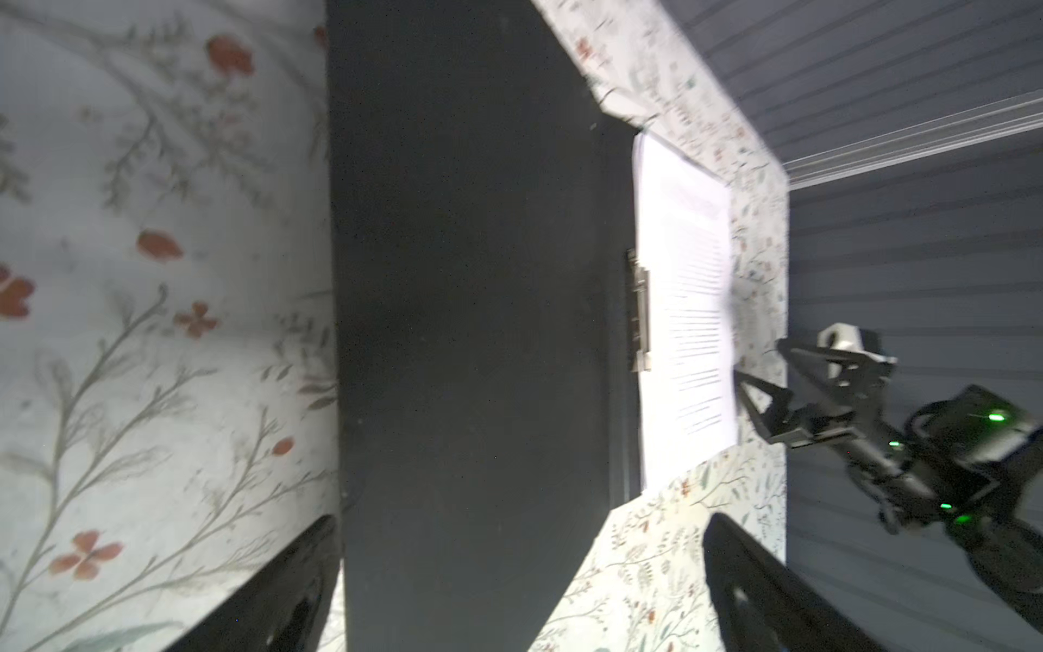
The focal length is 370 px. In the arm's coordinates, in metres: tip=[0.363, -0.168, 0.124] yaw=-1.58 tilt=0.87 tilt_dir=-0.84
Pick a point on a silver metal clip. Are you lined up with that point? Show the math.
Silver metal clip: at (639, 275)
Where the gripper would land if lowered vertically: (387, 464)
Offset right in the picture ≈ 0.230 m
Offset up in the picture ≈ 0.109 m
Picture right, in the arm's axes = (cos(yaw), sin(yaw)) = (cos(-1.58), sin(-1.58)) = (-0.009, -1.000)
Picture up, in the arm's axes = (-sin(yaw), cos(yaw)) = (1.000, -0.009)
Move = offset right * picture right + offset up * picture up = 0.230 * (-0.009, -1.000) + 0.109 * (1.000, -0.009) = (0.107, -0.231) m
New position = tip + move = (0.363, -0.168) + (0.107, -0.231) = (0.470, -0.399) m
Length of the move = sqrt(0.107^2 + (-0.231)^2) = 0.255 m
Lined up (within 0.02 m)? 0.255 >= 0.02, so no
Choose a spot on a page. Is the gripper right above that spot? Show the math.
Page: at (690, 428)
Where the gripper would land if lowered vertically: (387, 464)
Offset right in the picture ≈ 0.336 m
Offset up in the picture ≈ -0.032 m (measured parallel to the ground, though from here the point appears above the landing spot)
Picture right, in the arm's axes = (cos(yaw), sin(yaw)) = (cos(-1.58), sin(-1.58)) = (-0.009, -1.000)
Picture up, in the arm's axes = (-sin(yaw), cos(yaw)) = (1.000, -0.009)
Move = offset right * picture right + offset up * picture up = 0.336 * (-0.009, -1.000) + (-0.032) * (1.000, -0.009) = (-0.035, -0.336) m
New position = tip + move = (0.363, -0.168) + (-0.035, -0.336) = (0.328, -0.504) m
Length of the move = sqrt((-0.035)^2 + (-0.336)^2) = 0.338 m
Lined up (within 0.02 m)? 0.338 >= 0.02, so no
